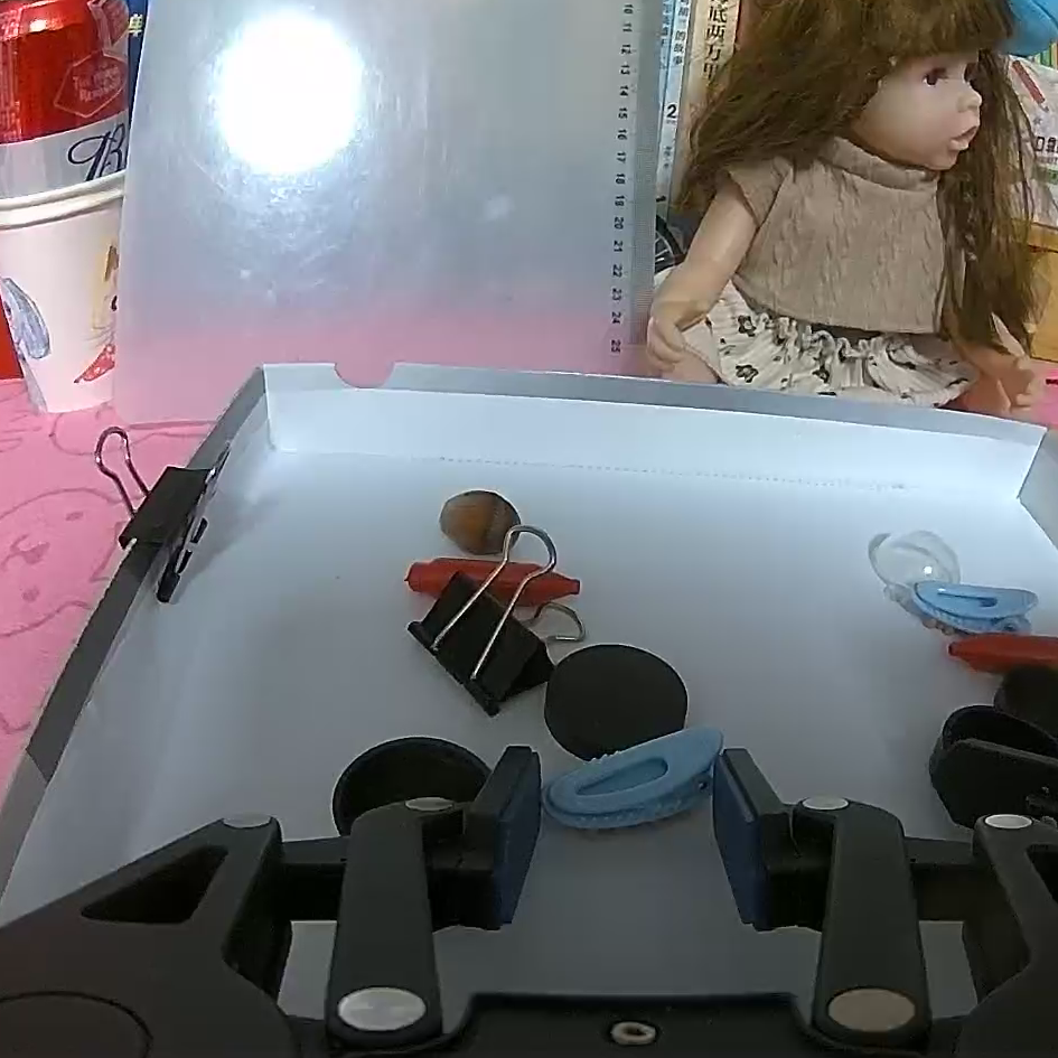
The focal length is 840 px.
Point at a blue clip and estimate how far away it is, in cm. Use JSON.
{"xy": [646, 782], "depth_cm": 17.0}
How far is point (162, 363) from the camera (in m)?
0.280
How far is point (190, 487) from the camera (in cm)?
19.6
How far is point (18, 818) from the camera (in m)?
0.114
